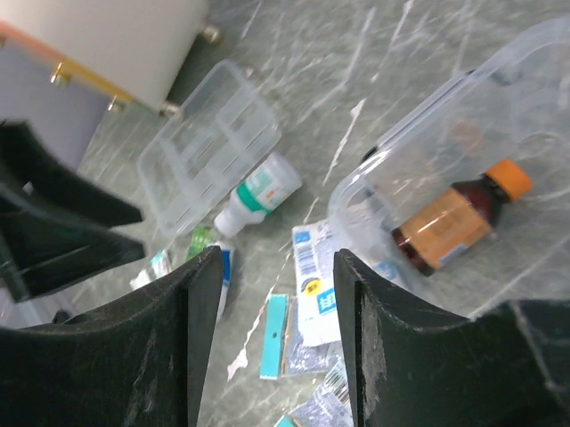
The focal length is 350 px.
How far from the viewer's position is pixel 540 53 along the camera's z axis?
7.01 inches

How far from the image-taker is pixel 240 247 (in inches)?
15.80

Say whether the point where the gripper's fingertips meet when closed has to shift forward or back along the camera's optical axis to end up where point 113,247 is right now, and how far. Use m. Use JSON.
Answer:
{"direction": "forward", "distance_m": 0.107}

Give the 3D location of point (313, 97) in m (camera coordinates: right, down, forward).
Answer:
(0.025, -0.129, 0.397)

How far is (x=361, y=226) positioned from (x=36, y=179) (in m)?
0.26

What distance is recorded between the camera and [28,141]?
26.5 centimetres

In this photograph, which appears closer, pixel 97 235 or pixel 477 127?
pixel 97 235

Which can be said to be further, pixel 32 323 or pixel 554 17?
pixel 32 323

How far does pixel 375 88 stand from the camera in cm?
35.8

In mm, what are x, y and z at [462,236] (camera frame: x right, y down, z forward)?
(121, 18, 246)

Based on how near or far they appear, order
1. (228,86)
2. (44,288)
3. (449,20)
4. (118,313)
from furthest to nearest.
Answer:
(228,86)
(449,20)
(44,288)
(118,313)

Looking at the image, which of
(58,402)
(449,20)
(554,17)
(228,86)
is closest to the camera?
(58,402)

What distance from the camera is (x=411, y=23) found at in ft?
1.16

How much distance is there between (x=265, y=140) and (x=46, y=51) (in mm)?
239

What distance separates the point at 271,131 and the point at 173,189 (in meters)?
0.17

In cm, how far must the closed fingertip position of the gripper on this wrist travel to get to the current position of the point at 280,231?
22.8

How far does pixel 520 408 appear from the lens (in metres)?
0.03

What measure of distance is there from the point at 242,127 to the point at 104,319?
39.6 centimetres

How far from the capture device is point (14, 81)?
0.56 m

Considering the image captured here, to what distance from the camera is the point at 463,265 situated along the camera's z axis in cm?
27.7

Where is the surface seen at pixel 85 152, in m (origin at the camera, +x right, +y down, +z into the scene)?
(-0.388, -0.110, 0.655)

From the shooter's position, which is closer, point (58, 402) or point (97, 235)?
point (58, 402)

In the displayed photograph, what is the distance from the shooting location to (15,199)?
20.9 centimetres

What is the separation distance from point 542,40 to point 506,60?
0.059 feet

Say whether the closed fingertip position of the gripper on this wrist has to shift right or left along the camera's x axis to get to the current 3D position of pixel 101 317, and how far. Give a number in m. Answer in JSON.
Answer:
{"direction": "left", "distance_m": 0.038}

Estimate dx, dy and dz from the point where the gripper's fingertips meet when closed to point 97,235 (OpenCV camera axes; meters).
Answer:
(-0.135, 0.000, 0.098)
